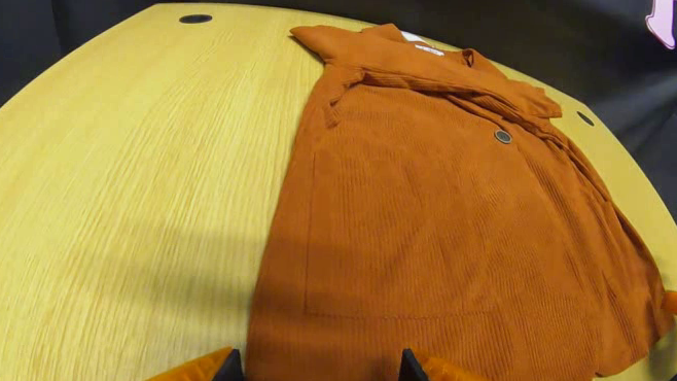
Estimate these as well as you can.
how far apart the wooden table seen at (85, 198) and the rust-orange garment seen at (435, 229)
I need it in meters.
Going straight from the wooden table seen at (85, 198) to the rust-orange garment seen at (435, 229) covers 0.25 meters.
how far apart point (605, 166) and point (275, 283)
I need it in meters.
Going straight from point (605, 166) to point (275, 283) covers 0.60 meters.
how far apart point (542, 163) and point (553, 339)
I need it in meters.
Going straight from point (542, 163) to point (553, 339) covers 0.24 meters.
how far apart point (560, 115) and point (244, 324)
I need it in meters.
Going straight from point (560, 115) to point (244, 324) covers 0.55 meters.
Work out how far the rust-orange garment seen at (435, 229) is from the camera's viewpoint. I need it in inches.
Along the camera's viewing axis, the rust-orange garment seen at (435, 229) is 9 inches out.
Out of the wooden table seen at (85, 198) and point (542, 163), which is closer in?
For the wooden table seen at (85, 198) versus point (542, 163), closer to the camera is the wooden table seen at (85, 198).
